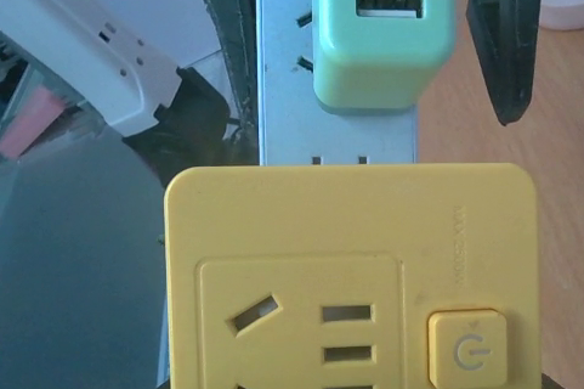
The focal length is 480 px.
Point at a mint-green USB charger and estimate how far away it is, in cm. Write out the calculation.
Location: (384, 24)
Opposite edges: (313, 26), (454, 26)
Apparent size = 454 - 313 = 141 px
Real size ≈ 2.6 cm
Distance = focal length · real size / apparent size = 480 · 2.6 / 141 = 8.9 cm
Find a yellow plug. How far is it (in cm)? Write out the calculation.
Location: (355, 320)
Opposite edges: (171, 349), (539, 344)
Apparent size = √((539 - 171)² + (349 - 344)²) = 368 px
Real size ≈ 5.8 cm
Distance = focal length · real size / apparent size = 480 · 5.8 / 368 = 7.6 cm
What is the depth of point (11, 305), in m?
0.59
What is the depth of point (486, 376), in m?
0.07
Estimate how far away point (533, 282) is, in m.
0.08
